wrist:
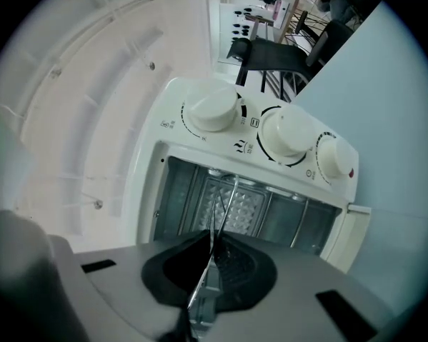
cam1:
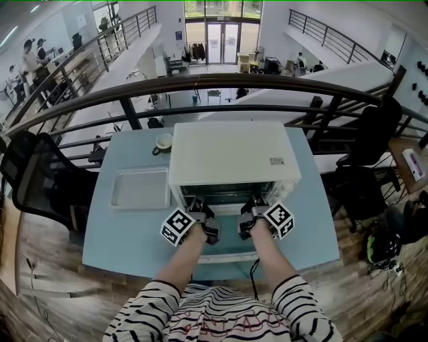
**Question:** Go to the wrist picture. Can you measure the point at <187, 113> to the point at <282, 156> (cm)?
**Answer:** Around 8.2 centimetres

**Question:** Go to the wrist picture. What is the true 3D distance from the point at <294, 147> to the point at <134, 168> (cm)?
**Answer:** Around 12.8 centimetres

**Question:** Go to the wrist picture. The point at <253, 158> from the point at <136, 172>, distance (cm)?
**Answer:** Around 9.8 centimetres

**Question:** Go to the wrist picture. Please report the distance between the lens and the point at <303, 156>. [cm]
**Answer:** Around 7.8 centimetres

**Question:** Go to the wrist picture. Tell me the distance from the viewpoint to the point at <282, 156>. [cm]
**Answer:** Around 7.7 centimetres

